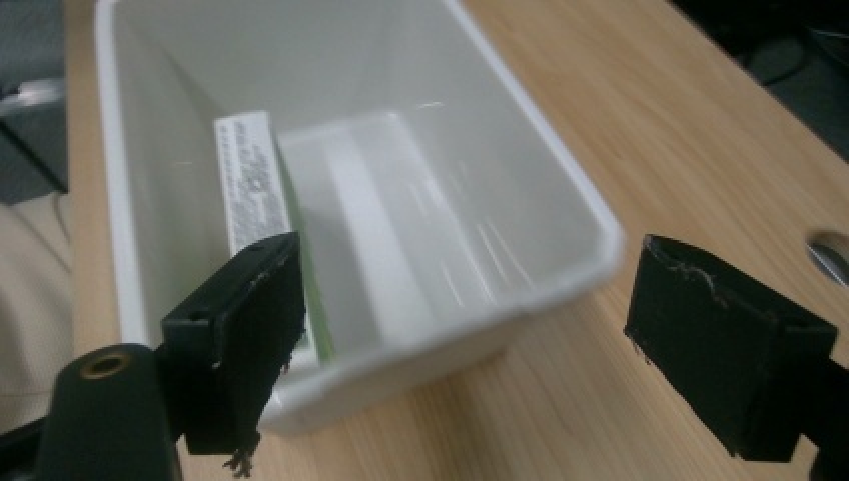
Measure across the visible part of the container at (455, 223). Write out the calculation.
True size ≈ 19.9 cm
Edge pixels: (111, 216), (611, 216)
Apparent size = 611 - 111 = 500 px
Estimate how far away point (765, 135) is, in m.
0.39
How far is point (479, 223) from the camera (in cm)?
29.0
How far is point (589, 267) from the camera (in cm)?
17.6
